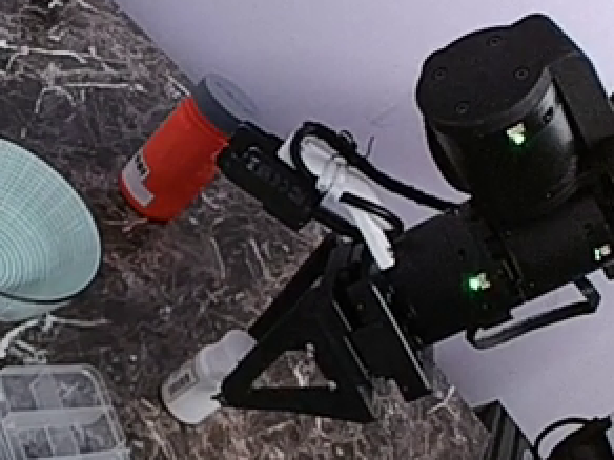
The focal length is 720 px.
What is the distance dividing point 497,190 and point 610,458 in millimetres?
344

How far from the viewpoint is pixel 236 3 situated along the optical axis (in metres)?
0.801

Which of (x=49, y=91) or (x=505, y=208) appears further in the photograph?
(x=49, y=91)

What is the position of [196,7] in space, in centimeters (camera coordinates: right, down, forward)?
(-12.1, -26.3, 81.7)

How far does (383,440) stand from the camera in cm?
56.7

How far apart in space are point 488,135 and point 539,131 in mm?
22

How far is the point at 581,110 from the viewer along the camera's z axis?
275 millimetres

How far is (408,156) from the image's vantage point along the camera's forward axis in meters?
0.777

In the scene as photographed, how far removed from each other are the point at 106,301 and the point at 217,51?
463 mm

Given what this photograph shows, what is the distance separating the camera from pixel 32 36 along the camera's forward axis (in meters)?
0.583

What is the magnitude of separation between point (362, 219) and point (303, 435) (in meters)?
0.217

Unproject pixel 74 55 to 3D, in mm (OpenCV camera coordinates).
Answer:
(-201, -160, 611)

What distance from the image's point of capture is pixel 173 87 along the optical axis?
0.711m

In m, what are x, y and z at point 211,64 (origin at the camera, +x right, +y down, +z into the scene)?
(-0.107, -0.195, 0.827)

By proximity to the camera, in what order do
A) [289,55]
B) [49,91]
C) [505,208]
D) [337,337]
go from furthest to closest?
[289,55]
[49,91]
[337,337]
[505,208]

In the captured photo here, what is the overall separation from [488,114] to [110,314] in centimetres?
26.7

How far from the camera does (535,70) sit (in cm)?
26.8

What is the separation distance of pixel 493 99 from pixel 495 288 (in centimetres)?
9.5

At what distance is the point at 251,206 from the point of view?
657 millimetres

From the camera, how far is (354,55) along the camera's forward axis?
0.771m

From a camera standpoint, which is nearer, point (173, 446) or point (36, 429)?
point (36, 429)

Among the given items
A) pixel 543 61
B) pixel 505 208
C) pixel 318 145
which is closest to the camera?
pixel 543 61

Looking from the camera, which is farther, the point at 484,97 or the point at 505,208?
the point at 505,208
